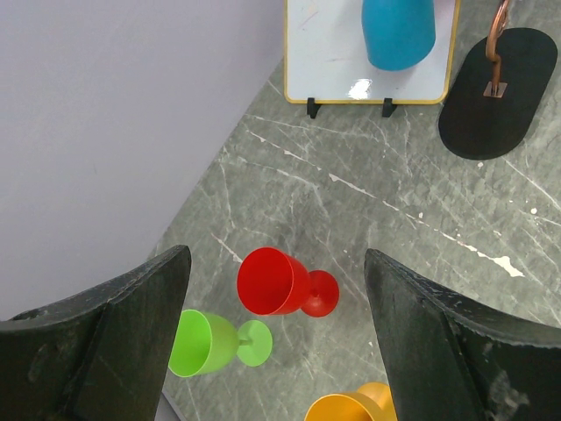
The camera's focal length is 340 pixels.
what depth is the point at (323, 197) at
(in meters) Approximately 0.610 m
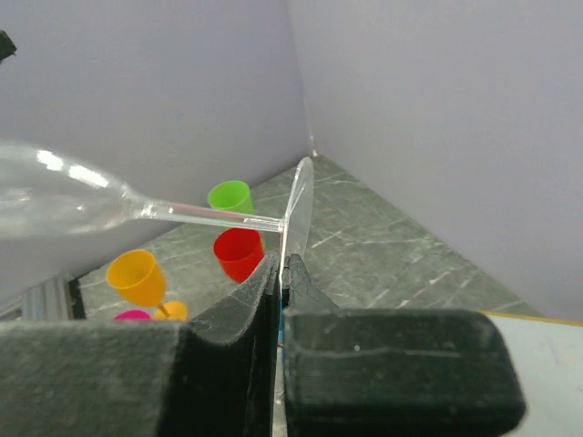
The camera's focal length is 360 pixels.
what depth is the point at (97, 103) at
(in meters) Approximately 0.699 m
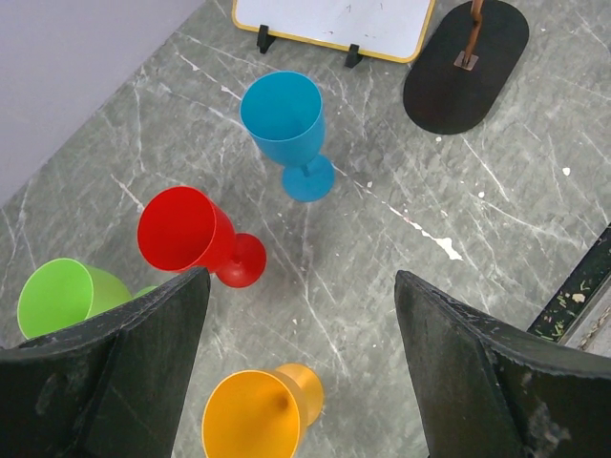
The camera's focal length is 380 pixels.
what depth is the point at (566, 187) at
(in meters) Approximately 0.457 m
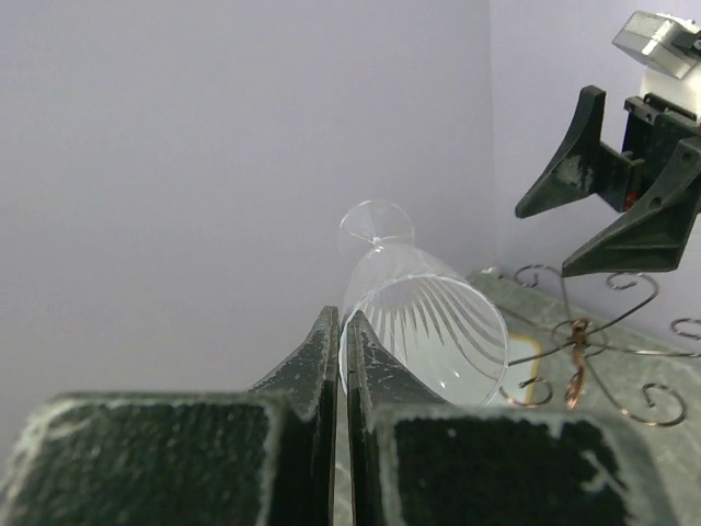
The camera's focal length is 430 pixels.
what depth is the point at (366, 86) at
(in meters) Approximately 0.721 m
